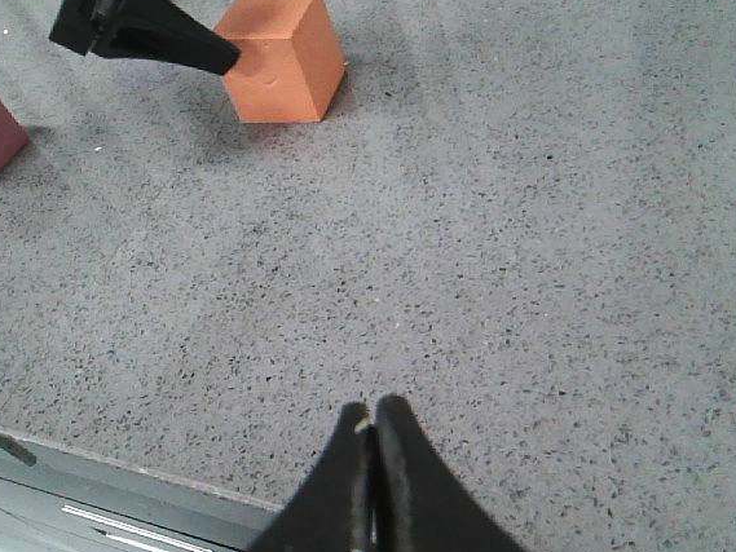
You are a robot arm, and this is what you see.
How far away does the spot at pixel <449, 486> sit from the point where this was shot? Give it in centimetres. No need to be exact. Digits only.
8
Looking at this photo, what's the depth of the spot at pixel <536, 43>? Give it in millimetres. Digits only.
421
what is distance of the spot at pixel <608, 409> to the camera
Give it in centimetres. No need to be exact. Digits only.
25
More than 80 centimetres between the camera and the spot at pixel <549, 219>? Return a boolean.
false
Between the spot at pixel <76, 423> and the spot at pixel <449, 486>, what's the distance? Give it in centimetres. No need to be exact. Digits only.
27
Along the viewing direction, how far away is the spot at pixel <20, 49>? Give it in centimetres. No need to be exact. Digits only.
60
